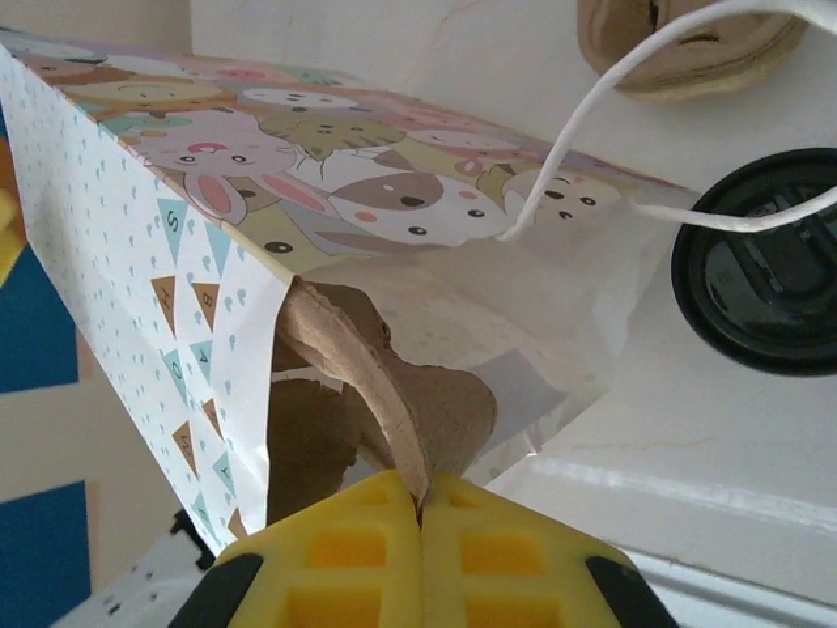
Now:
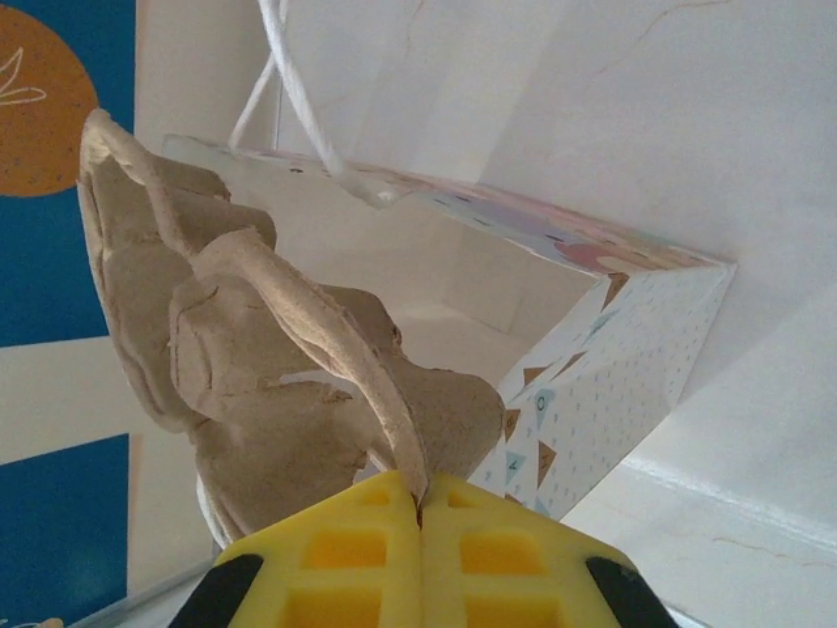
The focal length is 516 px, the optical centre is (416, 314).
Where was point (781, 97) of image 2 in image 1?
[534, 56]
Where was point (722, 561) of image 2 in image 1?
[585, 467]
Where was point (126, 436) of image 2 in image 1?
[81, 483]
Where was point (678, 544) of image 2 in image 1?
[549, 462]
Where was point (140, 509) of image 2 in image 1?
[102, 558]
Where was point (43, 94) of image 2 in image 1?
out of view
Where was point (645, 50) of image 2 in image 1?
[439, 47]
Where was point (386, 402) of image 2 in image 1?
moved
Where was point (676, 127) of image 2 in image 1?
[471, 99]
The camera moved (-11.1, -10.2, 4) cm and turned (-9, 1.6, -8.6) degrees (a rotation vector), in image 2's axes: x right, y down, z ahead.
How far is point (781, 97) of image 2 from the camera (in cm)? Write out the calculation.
Match in image 1: (534, 56)
Lens distortion: small
Corrected for the turn = (534, 56) rotated by (9, -1.6, 8.6) degrees = (576, -30)
Shift in x = 576 - 781 = -205 px
Pixels from centre = 576 - 416 = 160 px
Depth = (focal length * move right - pixels from centre * move ahead) / shift = (516 * (-11.1) - 160 * 4) / (-205) = (-5727.6 - 640) / (-205) = -6367.6 / (-205) = 31.1 cm
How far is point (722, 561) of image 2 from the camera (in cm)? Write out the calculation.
Match in image 1: (585, 467)
Lens distortion: small
Corrected for the turn = (585, 467) rotated by (9, -1.6, 8.6) degrees = (546, 403)
Shift in x = 546 - 722 = -176 px
Pixels from centre = 546 - 416 = 130 px
Depth = (focal length * move right - pixels from centre * move ahead) / shift = (516 * (-11.1) - 130 * 4) / (-176) = (-5727.6 - 520) / (-176) = -6247.6 / (-176) = 35.5 cm
